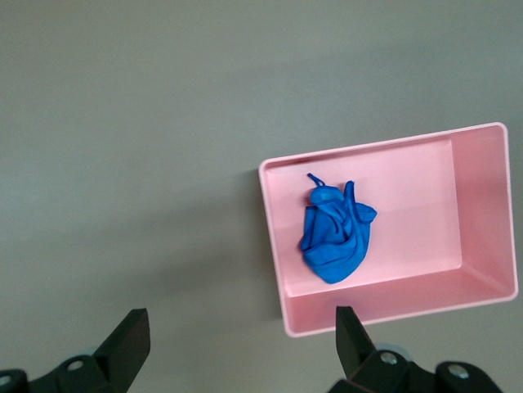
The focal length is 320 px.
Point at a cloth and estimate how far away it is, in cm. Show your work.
Position in the image: (337, 231)
Edge pixels: (331, 283), (342, 193)
Apparent span = sqrt((342 - 331)^2 + (283 - 193)^2) = 91 px
Physical span ≈ 14.5 cm
Depth = focal length * physical span / apparent span = 320 * 14.5 / 91 = 51.0 cm
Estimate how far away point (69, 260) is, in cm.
50.1
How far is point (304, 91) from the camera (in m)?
0.475
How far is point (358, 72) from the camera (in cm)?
47.3
